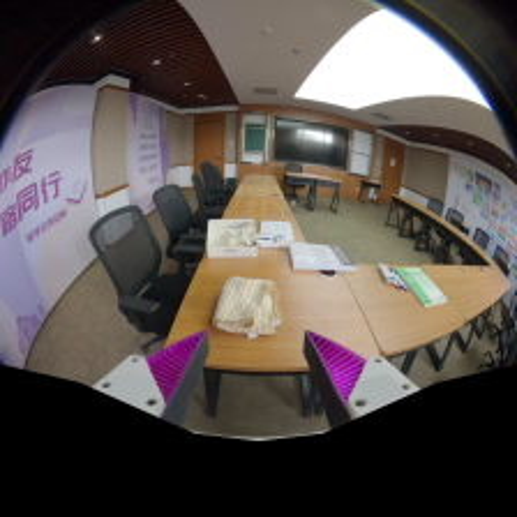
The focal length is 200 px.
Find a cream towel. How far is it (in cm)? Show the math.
Location: (245, 305)
Edges: (217, 304), (281, 310)
Size in pixels = sqrt((281 - 217)^2 + (310 - 304)^2) = 64 px
Physical size ≈ 17.9 cm
Depth = focal length * physical size / size in pixels = 200 * 17.9 / 64 = 55.9 cm
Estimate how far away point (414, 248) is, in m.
2.949
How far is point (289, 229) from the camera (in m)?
1.155
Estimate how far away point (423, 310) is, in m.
0.576
